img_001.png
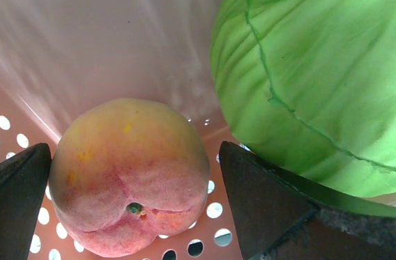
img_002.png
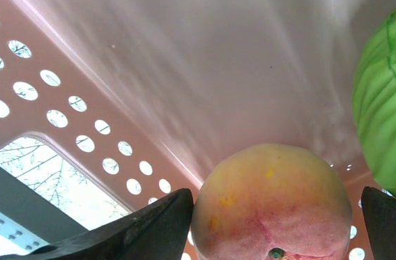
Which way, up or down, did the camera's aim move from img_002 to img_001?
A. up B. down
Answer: B
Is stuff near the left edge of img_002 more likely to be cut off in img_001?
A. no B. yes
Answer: B
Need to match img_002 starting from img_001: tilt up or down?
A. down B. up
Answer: B
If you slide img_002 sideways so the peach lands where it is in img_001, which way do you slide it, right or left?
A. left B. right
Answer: A
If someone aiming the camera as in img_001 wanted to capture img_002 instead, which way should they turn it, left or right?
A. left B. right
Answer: A
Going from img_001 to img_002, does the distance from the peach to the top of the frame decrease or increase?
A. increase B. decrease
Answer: A
